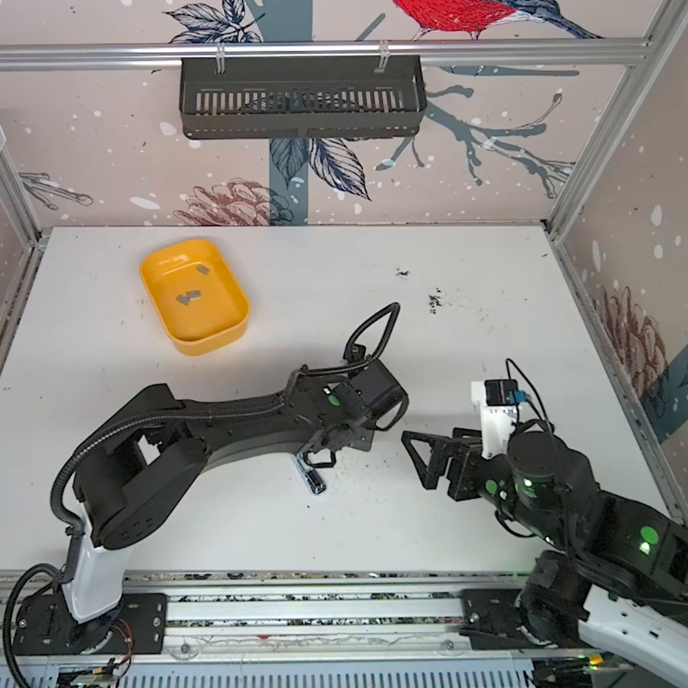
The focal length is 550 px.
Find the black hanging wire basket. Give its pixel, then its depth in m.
(247, 97), 1.080 m
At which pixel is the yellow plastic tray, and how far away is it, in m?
(202, 306), 1.102 m
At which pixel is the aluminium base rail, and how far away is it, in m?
(328, 638), 0.738 m
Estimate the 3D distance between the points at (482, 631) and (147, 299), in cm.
74.2
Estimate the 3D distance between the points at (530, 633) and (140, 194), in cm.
102.2
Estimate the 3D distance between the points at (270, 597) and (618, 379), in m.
0.757
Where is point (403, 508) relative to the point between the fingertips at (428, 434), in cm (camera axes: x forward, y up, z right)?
10.7, -14.5, -0.6
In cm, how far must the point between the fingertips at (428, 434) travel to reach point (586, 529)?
23.2
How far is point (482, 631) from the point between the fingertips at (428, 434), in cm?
27.1
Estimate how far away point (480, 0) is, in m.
0.907
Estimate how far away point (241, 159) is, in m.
1.144
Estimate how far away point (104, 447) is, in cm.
50.7
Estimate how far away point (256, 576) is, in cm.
81.0
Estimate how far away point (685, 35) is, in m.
0.894
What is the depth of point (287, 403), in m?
0.598
